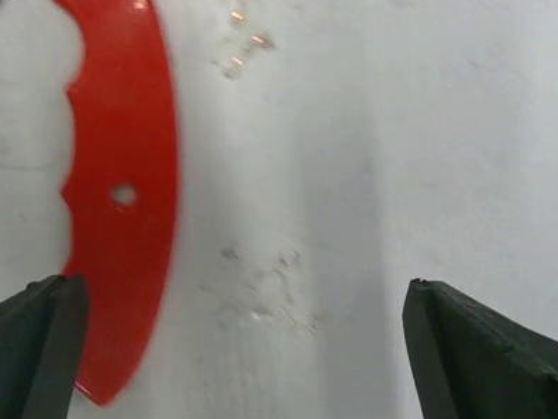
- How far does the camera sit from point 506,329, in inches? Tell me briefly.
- Point 506,329 has a depth from the camera of 4.2 in.
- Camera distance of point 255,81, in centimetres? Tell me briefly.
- In this image, the depth of point 255,81 is roughly 15.8 cm.
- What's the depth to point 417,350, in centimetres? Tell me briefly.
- From the viewpoint of this photo, point 417,350 is 14.1 cm away.
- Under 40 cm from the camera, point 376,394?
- Yes.
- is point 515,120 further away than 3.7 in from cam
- Yes.
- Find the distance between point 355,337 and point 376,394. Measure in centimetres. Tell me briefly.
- The distance of point 355,337 from point 376,394 is about 2.1 cm.
